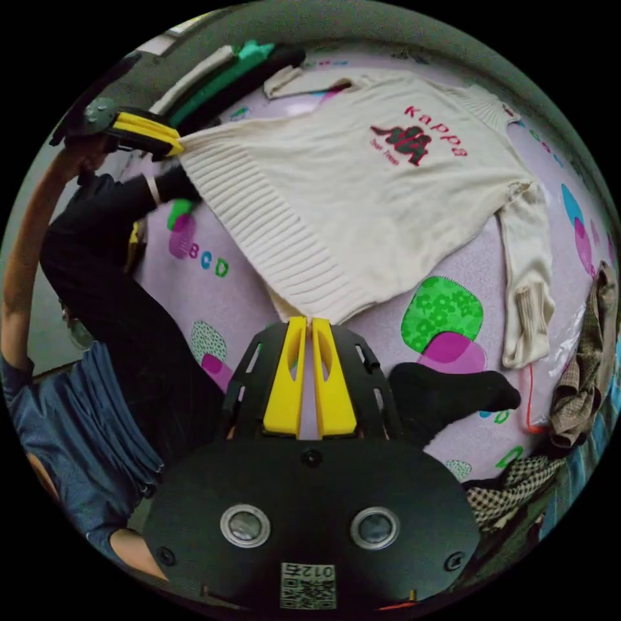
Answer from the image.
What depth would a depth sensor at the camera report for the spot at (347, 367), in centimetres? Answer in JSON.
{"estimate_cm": 8.2}
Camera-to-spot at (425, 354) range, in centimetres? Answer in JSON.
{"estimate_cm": 22.5}
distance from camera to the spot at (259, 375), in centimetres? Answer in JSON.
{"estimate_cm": 7.6}
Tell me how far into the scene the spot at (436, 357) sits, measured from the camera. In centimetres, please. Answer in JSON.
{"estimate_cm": 22.0}
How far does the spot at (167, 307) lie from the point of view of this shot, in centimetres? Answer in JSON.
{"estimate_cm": 36.8}
